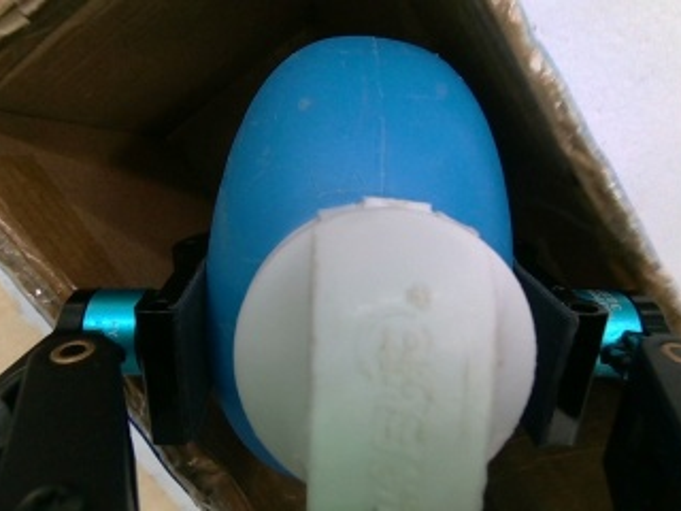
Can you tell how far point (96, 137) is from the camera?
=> ~14.8 cm
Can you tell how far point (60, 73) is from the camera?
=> ~10.7 cm
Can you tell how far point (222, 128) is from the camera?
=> ~23.1 cm
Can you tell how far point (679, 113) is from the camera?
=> ~24.4 cm
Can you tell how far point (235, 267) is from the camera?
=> ~8.1 cm
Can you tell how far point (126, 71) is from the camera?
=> ~13.2 cm
